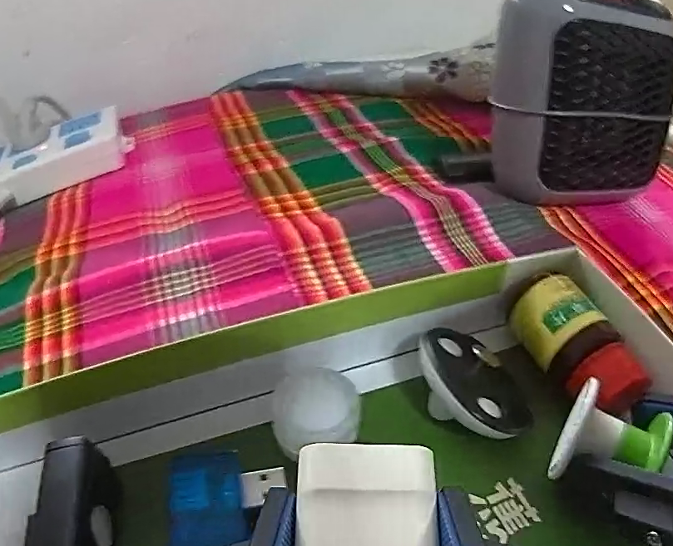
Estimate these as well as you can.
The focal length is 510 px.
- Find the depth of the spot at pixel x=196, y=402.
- Somewhere near 16 centimetres.
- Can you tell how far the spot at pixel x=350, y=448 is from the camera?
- The depth is 11 centimetres.
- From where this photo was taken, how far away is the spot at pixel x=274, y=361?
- The camera is 16 centimetres from the spot at pixel x=274, y=361.
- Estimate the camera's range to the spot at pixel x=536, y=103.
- 23 centimetres or so.
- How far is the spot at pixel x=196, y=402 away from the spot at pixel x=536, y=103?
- I'd say 21 centimetres.
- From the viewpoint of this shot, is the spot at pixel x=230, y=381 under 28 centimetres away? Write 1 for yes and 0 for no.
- 1
